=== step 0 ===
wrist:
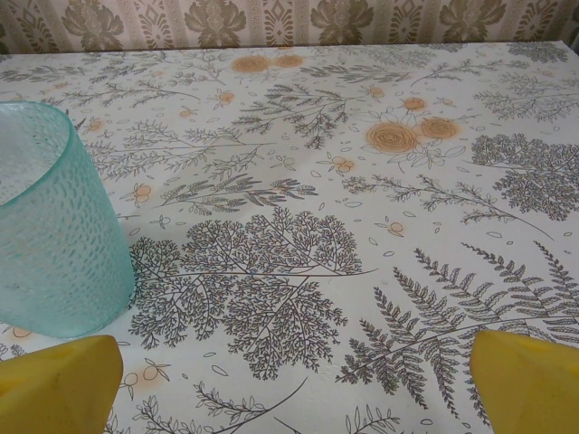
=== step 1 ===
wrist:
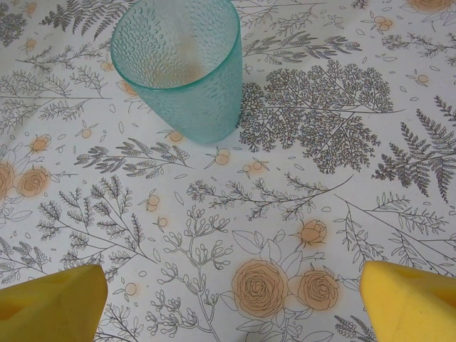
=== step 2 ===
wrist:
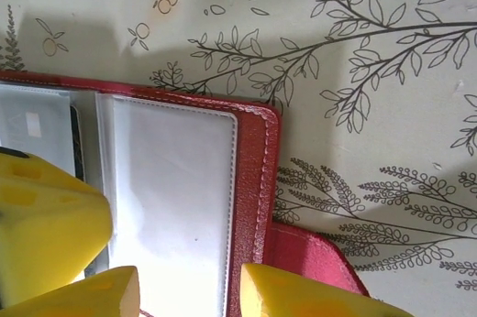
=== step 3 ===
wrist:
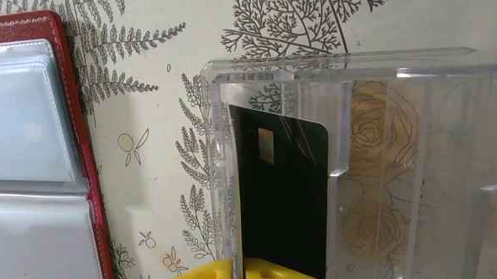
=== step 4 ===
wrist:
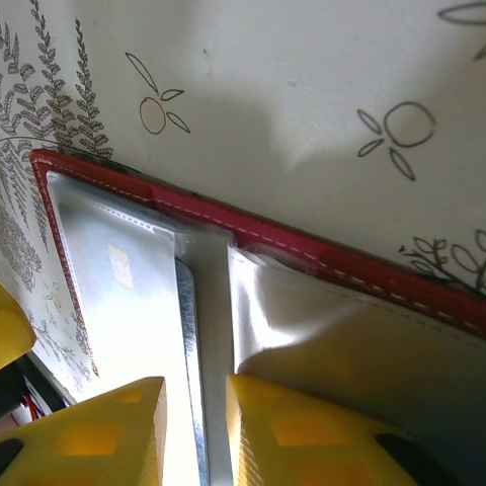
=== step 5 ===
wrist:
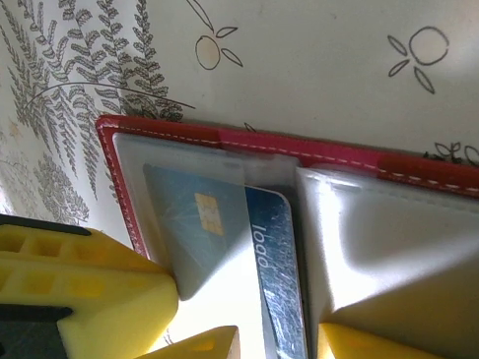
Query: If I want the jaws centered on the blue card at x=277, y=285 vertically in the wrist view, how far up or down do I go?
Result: Around 1.2 centimeters up, I think.
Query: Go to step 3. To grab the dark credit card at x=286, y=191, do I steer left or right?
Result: The dark credit card at x=286, y=191? right.
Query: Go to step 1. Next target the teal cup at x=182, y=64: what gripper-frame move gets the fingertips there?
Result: It needs 3.8 centimeters to the left, 5.5 centimeters up and 16.7 centimeters forward.
